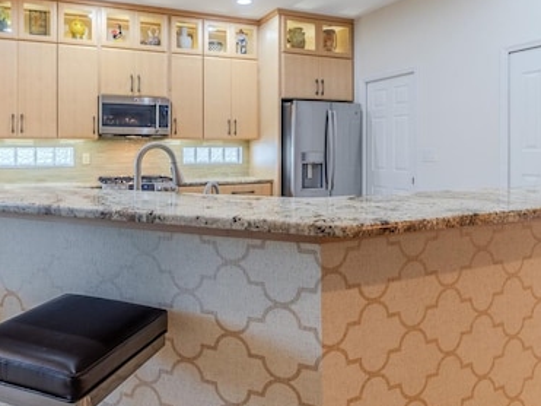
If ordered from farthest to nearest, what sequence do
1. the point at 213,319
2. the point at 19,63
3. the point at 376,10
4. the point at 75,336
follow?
1. the point at 376,10
2. the point at 19,63
3. the point at 213,319
4. the point at 75,336

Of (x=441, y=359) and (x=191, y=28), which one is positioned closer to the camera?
(x=441, y=359)

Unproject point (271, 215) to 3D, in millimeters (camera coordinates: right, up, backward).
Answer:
(0, -24, -979)

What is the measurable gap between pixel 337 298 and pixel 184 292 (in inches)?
16.5

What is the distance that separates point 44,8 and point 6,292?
3.41 meters

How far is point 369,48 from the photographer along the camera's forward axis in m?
4.84

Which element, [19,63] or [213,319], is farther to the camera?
[19,63]

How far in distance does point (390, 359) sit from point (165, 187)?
3.29 meters

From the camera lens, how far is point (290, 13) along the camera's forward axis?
4.71m

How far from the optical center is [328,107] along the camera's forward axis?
4.79 meters

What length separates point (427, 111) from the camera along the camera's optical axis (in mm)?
4196

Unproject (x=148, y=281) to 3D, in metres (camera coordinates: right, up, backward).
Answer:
(-0.35, -0.22, -1.34)

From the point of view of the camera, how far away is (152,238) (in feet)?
4.34

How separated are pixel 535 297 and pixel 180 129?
3724 mm

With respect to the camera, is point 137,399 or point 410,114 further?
point 410,114

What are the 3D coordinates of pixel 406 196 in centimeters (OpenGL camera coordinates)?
(38, 2, -138)

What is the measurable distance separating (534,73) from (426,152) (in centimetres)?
108

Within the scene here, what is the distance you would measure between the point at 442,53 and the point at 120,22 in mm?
2994

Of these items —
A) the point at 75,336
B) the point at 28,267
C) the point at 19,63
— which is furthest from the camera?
the point at 19,63

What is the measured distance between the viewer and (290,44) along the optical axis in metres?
4.82

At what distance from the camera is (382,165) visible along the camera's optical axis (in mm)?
4817

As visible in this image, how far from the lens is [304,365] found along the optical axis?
1.18 meters

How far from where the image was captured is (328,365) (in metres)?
1.17
